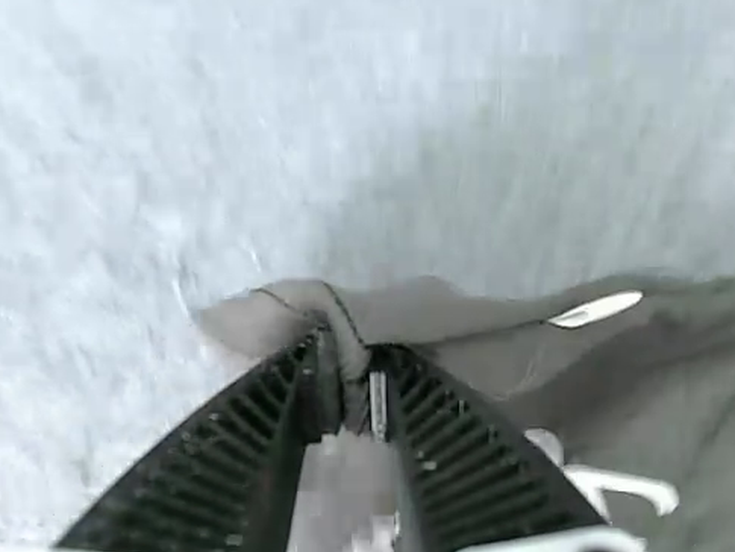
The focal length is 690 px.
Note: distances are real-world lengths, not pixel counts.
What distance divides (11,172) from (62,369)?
0.076 m

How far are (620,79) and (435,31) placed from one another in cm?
7.9

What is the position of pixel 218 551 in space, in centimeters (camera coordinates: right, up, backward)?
(-1.7, -3.2, -8.2)

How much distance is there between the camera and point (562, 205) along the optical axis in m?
0.280

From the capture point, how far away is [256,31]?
267 millimetres

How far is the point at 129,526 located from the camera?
0.084 metres

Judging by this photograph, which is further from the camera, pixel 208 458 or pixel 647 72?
pixel 647 72

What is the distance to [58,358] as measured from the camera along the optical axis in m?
0.261

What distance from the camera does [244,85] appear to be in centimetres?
26.7

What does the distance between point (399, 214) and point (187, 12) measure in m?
0.114

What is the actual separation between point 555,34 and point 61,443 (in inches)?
9.86

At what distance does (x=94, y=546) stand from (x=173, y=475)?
14 millimetres

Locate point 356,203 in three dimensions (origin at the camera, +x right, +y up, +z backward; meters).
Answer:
(-0.004, 0.029, -0.273)

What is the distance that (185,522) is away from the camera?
0.284 feet

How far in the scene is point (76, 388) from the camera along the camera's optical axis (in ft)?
0.859

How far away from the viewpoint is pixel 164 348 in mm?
265

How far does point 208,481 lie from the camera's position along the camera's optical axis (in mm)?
92

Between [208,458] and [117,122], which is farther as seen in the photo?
[117,122]

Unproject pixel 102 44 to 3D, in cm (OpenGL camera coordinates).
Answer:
(-10.1, 8.8, -26.1)

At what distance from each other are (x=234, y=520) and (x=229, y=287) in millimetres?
185
